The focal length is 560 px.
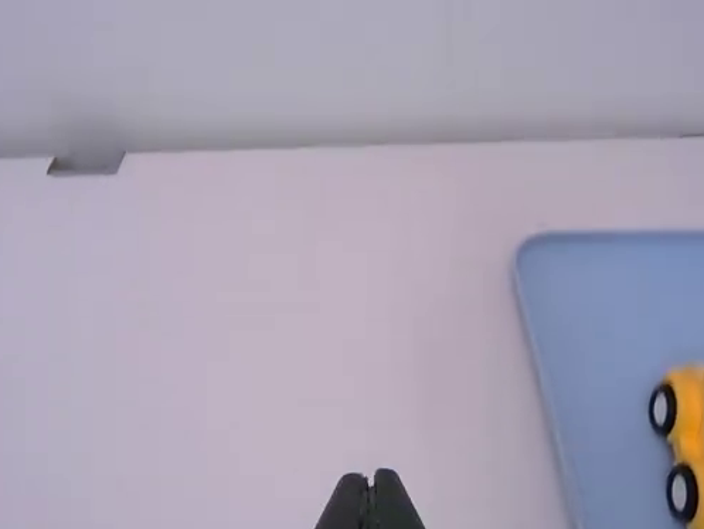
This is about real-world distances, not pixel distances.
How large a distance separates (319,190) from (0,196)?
0.275m

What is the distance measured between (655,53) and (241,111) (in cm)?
37.2

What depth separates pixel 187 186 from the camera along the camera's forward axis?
1.600 feet

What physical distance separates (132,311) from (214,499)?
15.6 centimetres

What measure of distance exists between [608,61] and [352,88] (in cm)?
22.8

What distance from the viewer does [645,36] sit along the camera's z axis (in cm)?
47.7

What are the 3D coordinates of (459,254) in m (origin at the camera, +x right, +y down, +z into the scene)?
(0.081, -0.007, 0.418)

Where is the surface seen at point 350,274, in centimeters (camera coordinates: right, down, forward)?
(-0.1, 0.8, 40.7)

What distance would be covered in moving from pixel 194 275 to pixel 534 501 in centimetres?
27.4

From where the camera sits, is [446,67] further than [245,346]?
Yes

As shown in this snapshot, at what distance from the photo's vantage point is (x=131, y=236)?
1.461 ft

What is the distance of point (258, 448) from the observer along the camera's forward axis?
0.314 m

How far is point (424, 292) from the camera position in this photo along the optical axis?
392 mm

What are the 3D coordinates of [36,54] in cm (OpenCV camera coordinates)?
(-26.9, -17.8, 48.8)

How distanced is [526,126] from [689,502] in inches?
14.65

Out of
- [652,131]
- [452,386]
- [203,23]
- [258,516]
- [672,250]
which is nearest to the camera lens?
[258,516]

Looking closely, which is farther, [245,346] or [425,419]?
[245,346]

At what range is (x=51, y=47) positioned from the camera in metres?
0.484

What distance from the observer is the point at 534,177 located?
18.90 inches

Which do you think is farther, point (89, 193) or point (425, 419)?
point (89, 193)

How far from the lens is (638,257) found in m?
0.405

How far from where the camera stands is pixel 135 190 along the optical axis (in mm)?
485

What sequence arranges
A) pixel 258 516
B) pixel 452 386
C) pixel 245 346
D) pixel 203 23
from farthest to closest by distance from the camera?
pixel 203 23 → pixel 245 346 → pixel 452 386 → pixel 258 516
